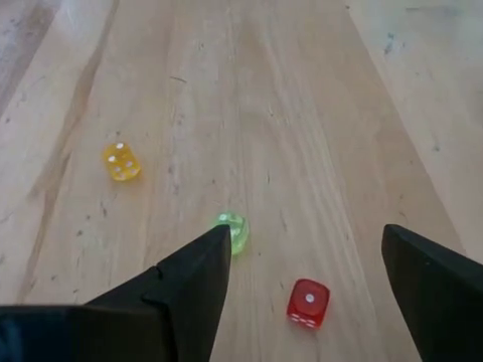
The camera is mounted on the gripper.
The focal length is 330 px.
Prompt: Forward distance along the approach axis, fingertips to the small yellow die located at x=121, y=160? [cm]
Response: About 5.3 cm.

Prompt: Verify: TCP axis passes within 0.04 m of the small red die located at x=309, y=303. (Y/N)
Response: Y.

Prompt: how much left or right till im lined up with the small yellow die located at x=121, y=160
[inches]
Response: I'd say 3.3 in left.

